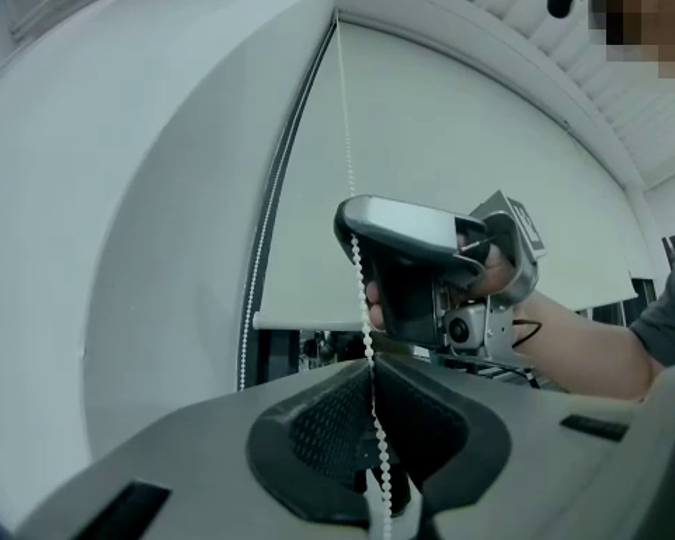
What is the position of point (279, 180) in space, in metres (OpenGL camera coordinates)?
(-0.092, 0.139, -0.313)

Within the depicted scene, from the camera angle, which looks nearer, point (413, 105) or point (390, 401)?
point (390, 401)

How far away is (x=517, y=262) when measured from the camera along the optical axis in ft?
0.441

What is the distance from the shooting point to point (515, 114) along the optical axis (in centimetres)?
60.4

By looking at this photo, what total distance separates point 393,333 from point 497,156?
2.057 feet

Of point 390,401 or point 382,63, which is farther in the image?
point 382,63

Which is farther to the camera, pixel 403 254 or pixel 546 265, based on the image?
pixel 546 265

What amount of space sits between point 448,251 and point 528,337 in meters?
0.147

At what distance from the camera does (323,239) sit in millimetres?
303

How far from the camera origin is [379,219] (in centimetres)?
13.0

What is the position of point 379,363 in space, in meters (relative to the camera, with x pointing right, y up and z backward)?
(0.019, -0.046, -0.097)

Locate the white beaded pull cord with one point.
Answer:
(358, 268)

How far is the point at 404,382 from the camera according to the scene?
7.8cm

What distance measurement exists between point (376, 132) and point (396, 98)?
18.4 cm

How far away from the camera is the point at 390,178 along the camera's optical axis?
0.354 m

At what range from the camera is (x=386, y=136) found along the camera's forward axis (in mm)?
387

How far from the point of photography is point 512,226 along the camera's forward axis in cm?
13.7

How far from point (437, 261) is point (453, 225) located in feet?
0.097
